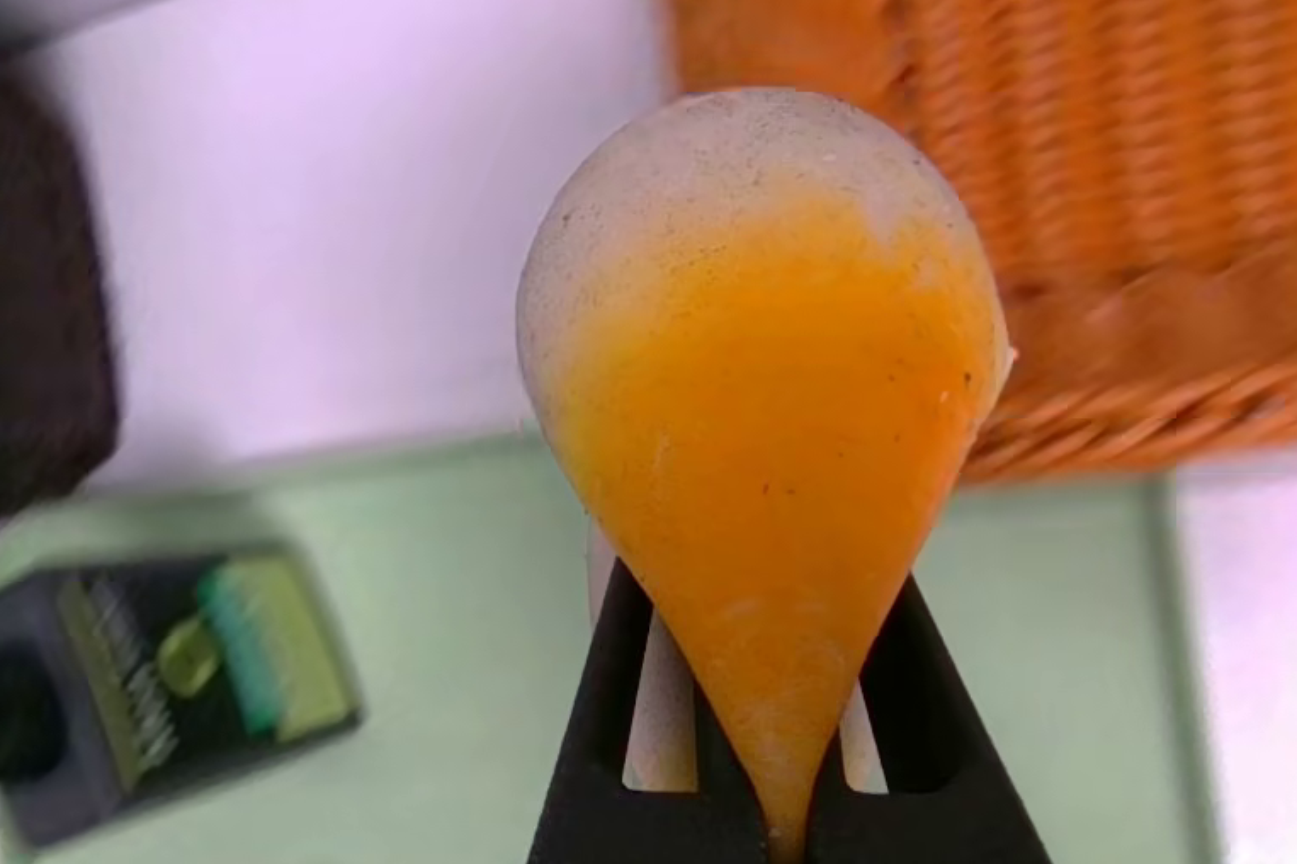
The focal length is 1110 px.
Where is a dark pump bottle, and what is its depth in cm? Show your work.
Pixel: (130, 679)
Endpoints: (35, 573), (127, 809)
Size in the image = sqrt((127 - 35)^2 + (809 - 573)^2) = 253 px
True size ≈ 5.8 cm
Depth = focal length * true size / size in the image = 1110 * 5.8 / 253 = 25.4 cm
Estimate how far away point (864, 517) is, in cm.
7.7
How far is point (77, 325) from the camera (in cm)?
35.9
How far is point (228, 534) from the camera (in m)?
0.365
